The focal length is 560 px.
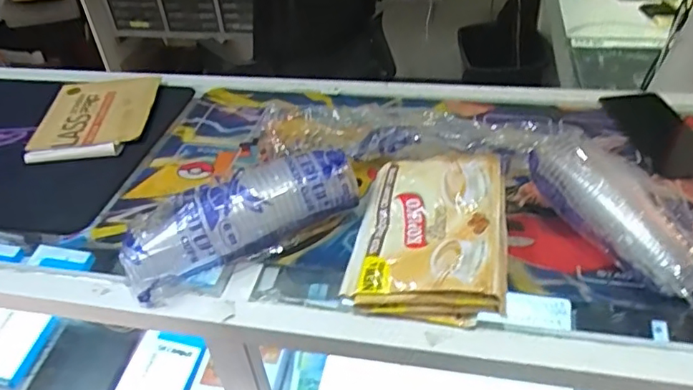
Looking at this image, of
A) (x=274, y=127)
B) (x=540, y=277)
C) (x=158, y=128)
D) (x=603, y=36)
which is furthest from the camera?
(x=603, y=36)

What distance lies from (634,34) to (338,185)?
1.344 m

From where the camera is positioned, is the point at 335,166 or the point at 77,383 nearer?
the point at 335,166

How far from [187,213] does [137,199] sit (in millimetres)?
142

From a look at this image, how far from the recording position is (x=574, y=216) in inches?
18.98

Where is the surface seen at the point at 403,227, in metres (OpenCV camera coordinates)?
(0.050, 0.028, 0.488)

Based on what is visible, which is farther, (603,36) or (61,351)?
(603,36)

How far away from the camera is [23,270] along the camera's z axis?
1.729 ft

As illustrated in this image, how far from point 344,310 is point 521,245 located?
16.9cm

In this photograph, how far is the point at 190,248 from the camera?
0.472 meters

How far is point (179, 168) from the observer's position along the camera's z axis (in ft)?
2.066

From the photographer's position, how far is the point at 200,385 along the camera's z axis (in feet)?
2.152

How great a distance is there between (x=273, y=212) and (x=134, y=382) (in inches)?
13.12

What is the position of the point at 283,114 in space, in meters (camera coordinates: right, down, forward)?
(-0.074, -0.094, 0.653)

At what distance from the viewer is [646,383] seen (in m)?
0.414

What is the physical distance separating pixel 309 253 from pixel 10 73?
2.208 ft

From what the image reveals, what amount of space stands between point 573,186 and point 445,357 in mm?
184

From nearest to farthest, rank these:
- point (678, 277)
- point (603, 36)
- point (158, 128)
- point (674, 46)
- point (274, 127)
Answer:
point (678, 277)
point (274, 127)
point (158, 128)
point (674, 46)
point (603, 36)

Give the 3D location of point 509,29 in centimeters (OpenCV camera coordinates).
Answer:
(68.8, -70.0, 236.6)

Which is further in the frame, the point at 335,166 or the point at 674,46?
the point at 674,46

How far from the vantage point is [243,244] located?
490 mm

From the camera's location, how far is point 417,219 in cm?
49.4

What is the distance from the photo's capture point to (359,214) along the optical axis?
0.540 m
